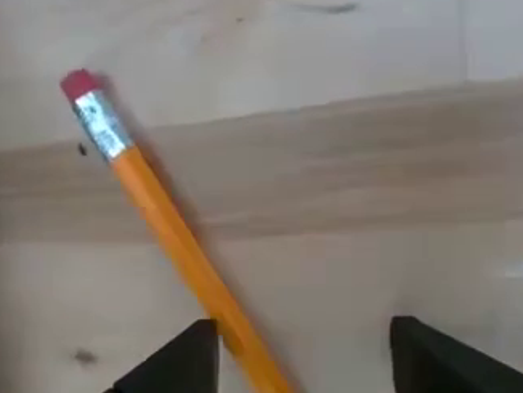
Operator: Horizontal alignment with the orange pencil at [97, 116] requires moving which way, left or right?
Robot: Left, no doubt.
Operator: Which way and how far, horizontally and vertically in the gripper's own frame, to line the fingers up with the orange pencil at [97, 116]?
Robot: The gripper should go 4.6 centimeters to the left and 4.2 centimeters up.
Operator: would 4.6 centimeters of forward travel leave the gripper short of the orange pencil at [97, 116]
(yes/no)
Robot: No.
